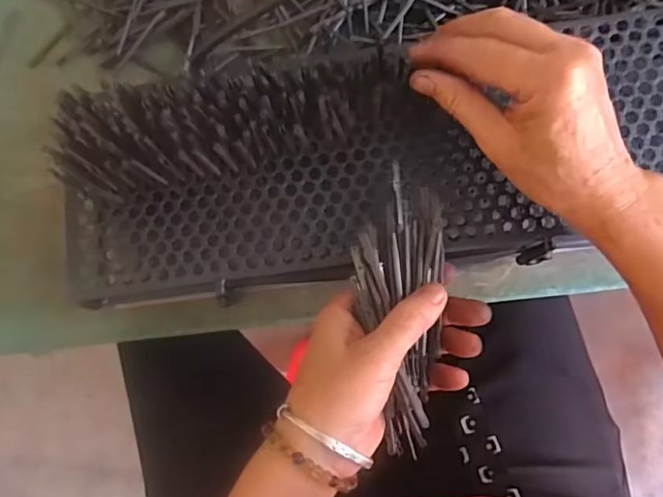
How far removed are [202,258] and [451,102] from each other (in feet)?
0.590

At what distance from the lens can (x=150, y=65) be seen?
1.500 ft

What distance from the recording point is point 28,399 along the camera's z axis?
3.258 feet

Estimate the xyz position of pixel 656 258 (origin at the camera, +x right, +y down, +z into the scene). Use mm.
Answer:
(160, 5, 257)

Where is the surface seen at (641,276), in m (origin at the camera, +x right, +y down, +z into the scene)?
(0.158, 0.014, 0.266)

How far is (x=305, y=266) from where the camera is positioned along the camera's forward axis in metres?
0.331

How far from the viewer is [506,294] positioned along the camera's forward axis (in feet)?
1.338

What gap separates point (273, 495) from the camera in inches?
10.47

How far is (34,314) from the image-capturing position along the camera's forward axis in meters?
0.436

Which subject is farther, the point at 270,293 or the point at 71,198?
the point at 270,293

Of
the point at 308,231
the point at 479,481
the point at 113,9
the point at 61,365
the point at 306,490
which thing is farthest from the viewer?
the point at 61,365

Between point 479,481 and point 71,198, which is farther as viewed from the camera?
point 479,481

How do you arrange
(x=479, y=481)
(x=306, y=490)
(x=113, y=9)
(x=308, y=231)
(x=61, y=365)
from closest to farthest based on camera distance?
(x=306, y=490) → (x=308, y=231) → (x=479, y=481) → (x=113, y=9) → (x=61, y=365)

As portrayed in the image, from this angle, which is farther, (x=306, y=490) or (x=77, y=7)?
(x=77, y=7)

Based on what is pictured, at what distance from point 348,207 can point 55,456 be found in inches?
37.35

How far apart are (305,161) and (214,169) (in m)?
0.061

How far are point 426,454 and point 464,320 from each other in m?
0.177

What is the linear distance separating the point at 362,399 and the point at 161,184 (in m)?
0.196

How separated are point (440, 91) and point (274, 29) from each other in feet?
0.723

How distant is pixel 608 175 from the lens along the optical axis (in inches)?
10.18

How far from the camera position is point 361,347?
0.907 feet

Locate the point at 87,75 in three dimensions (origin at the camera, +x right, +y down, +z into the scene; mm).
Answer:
(-212, -151, 456)

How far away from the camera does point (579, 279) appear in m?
0.404
